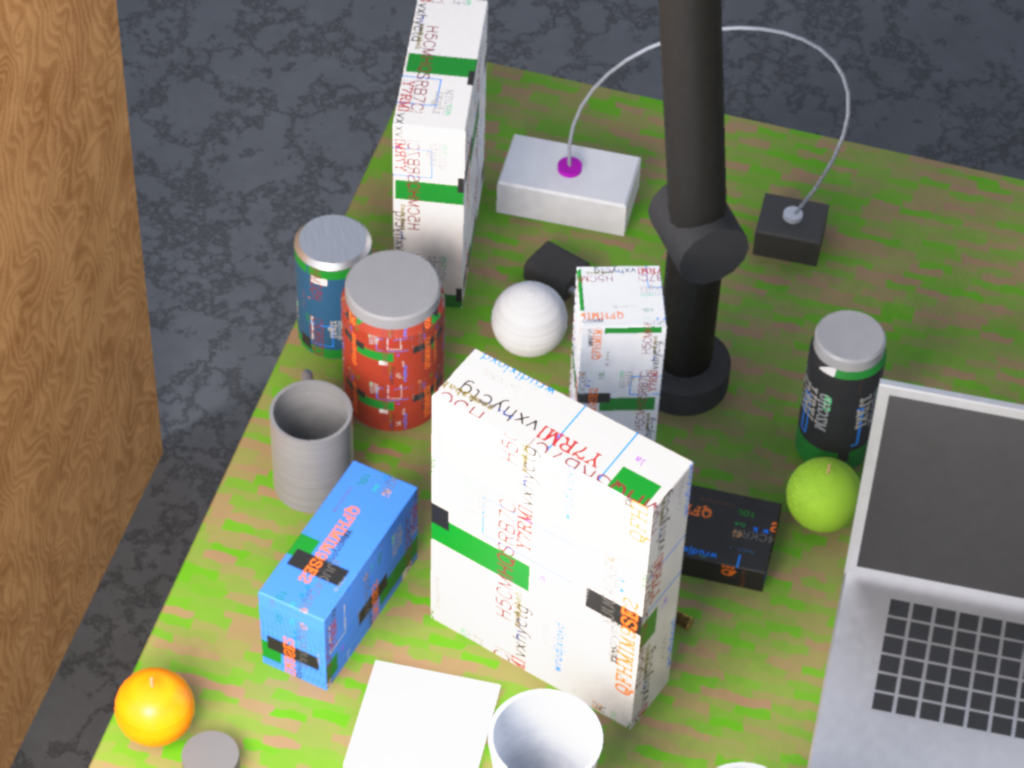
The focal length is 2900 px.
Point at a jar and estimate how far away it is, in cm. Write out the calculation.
Location: (392, 339)
Edges: (393, 250), (393, 430)
Size in pixels = 430 − 250 = 180 px
True size ≈ 16.0 cm
Distance = focal length × true size ÷ size in pixels = 2900 × 16.0 ÷ 180 = 257.8 cm
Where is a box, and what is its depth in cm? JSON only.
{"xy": [441, 138], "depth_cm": 243.1}
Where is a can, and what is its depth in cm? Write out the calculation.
Location: (325, 278)
Edges: (333, 215), (333, 358)
Size in pixels = 358 − 215 = 143 px
True size ≈ 13.1 cm
Distance = focal length × true size ÷ size in pixels = 2900 × 13.1 ÷ 143 = 265.7 cm
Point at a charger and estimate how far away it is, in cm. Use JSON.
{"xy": [554, 269], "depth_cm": 258.9}
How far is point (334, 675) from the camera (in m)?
2.32
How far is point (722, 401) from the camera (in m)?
2.52
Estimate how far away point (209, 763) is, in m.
2.25
